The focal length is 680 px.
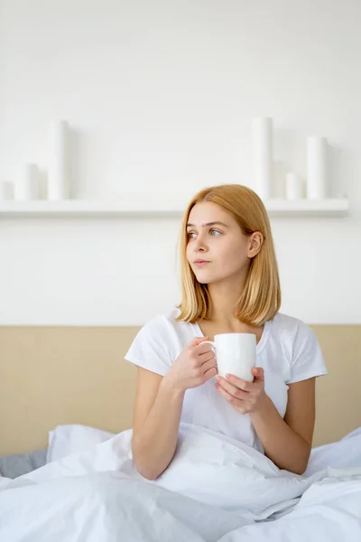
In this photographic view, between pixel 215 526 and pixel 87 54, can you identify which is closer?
pixel 215 526

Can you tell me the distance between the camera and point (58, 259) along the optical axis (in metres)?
2.16

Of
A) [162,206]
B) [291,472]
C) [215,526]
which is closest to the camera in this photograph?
[215,526]

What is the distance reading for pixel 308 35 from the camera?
7.37ft

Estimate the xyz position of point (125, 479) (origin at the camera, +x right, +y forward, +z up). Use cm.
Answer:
(-9, 109, -34)

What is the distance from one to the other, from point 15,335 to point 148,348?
77 centimetres

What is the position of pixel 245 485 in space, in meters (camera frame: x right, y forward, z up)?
(0.12, 1.21, -0.38)

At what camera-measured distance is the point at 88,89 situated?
222 cm

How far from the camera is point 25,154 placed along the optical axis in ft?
7.25

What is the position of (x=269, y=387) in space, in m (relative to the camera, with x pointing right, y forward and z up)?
(0.19, 1.41, -0.24)

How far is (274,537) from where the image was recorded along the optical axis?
1001mm

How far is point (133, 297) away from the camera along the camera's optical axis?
2.17 meters

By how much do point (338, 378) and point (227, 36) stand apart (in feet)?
3.83

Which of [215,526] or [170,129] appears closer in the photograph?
[215,526]

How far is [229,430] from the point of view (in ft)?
4.43

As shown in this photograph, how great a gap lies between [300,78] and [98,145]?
0.70 metres

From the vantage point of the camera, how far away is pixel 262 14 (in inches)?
88.7

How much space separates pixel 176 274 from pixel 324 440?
676 mm

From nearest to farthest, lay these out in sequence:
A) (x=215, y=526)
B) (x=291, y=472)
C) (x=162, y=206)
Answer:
(x=215, y=526) < (x=291, y=472) < (x=162, y=206)

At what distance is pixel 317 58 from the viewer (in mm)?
2244

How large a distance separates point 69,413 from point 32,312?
1.16ft

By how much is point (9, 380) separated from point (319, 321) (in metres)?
0.98

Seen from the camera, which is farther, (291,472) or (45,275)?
(45,275)
